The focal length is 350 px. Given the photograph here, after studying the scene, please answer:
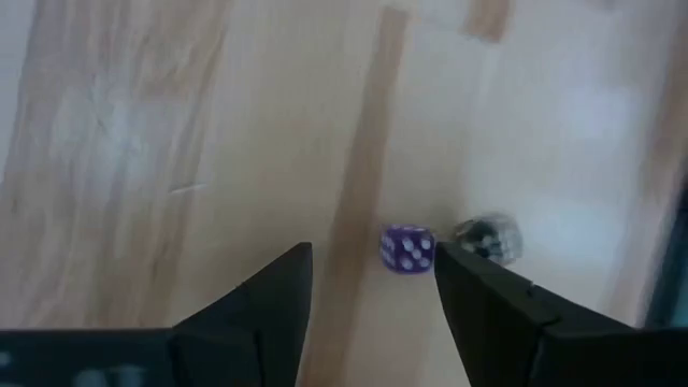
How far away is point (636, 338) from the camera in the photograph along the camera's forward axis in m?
0.042

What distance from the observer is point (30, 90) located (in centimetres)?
8.9

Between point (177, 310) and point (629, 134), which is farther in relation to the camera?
point (629, 134)

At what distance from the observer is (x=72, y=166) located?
0.093 meters

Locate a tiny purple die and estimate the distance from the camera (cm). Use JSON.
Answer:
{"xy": [406, 249], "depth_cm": 10.9}

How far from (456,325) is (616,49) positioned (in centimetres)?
12.2

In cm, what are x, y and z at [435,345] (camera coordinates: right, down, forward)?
(3.3, 5.4, 12.7)

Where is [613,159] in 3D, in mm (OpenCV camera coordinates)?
(106, -15, 136)

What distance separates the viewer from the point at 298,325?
0.084 m

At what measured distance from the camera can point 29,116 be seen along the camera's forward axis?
90mm

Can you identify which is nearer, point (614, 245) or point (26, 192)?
point (26, 192)

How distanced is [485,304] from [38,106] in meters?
0.122

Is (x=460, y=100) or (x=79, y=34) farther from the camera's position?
(x=460, y=100)

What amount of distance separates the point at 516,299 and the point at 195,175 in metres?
0.088

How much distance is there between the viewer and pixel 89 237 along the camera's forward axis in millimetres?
96

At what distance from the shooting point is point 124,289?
10.0 centimetres

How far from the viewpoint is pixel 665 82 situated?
0.138m
